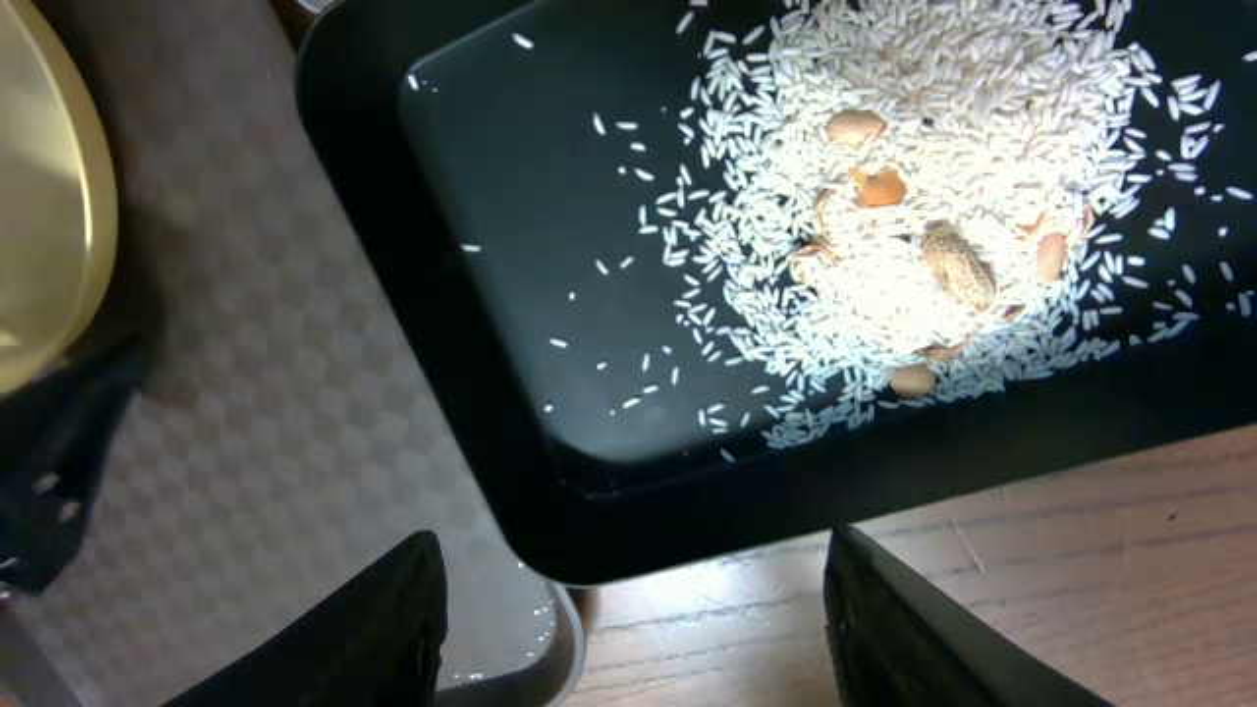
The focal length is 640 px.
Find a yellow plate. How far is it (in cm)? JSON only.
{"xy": [59, 193], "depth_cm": 24.2}
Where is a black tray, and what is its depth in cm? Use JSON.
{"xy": [621, 501], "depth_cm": 23.9}
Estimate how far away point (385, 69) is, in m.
0.20
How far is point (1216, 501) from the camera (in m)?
0.21
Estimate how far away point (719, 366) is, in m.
0.22
